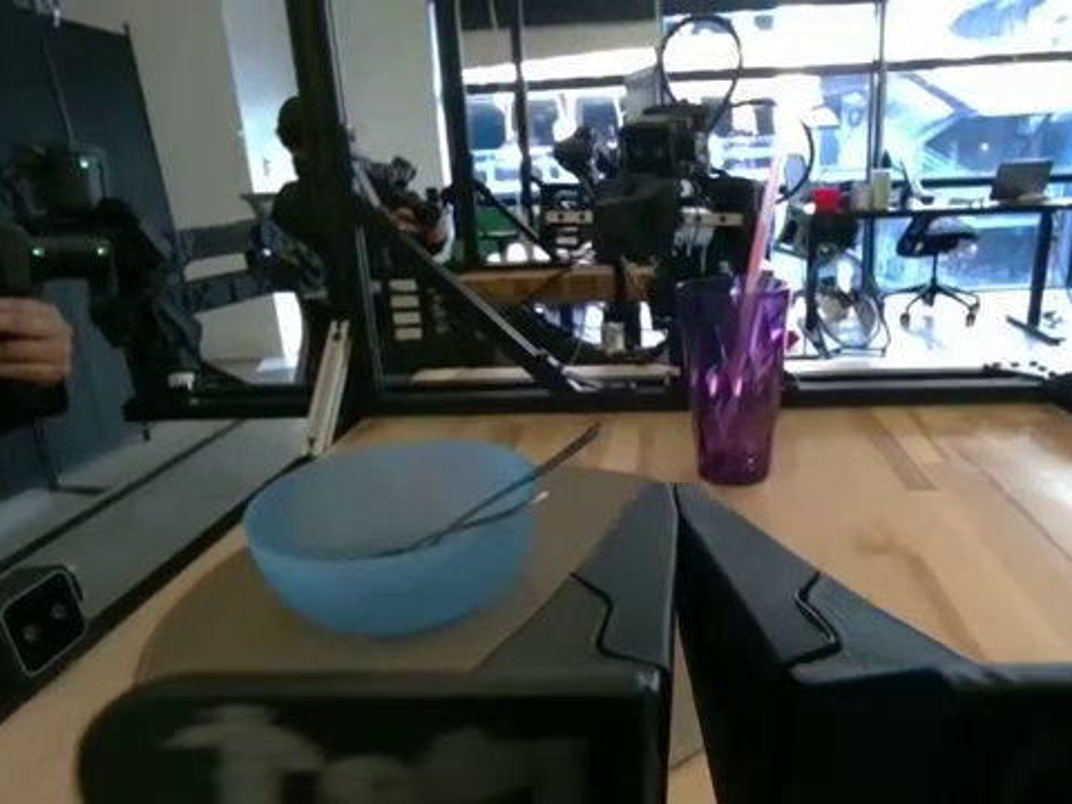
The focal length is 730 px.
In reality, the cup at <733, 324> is 7.3 centimetres wide.
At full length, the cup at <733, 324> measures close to 16.0 centimetres.
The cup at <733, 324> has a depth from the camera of 54.3 centimetres.
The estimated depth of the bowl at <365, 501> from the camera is 49.2 centimetres.
